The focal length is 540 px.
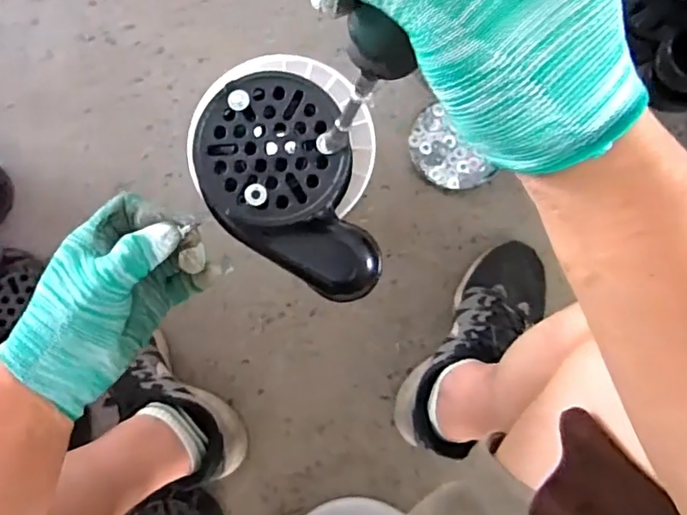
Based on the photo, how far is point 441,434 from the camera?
65.3cm

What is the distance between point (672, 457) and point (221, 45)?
726 mm

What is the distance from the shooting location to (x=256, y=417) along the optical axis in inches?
30.17

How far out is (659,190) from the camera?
7.55 inches

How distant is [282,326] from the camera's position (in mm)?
769

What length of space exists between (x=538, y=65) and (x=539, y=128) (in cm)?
2.3

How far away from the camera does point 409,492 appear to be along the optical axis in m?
0.75

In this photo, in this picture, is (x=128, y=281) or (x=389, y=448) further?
(x=389, y=448)

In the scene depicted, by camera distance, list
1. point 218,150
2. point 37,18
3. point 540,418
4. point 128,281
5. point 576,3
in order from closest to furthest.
point 576,3 < point 128,281 < point 540,418 < point 218,150 < point 37,18

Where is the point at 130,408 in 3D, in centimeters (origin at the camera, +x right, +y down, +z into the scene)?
(-25.8, 17.6, 65.1)

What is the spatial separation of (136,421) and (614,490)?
18.23 inches

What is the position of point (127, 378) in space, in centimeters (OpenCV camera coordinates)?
(-26.4, 14.3, 65.5)

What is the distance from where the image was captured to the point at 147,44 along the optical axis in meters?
0.75

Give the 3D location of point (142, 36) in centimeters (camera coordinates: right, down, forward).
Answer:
(-30.7, -33.8, 75.5)

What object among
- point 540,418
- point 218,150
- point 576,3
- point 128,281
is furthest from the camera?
point 218,150

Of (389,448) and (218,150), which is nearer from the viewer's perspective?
(218,150)

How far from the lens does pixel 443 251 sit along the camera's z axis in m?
0.78

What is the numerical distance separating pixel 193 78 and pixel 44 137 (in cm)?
23.8

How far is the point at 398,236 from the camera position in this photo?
0.76 meters

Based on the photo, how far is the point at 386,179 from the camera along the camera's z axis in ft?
2.50

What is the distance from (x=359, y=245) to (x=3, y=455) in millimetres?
316

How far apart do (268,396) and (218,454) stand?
0.11 metres
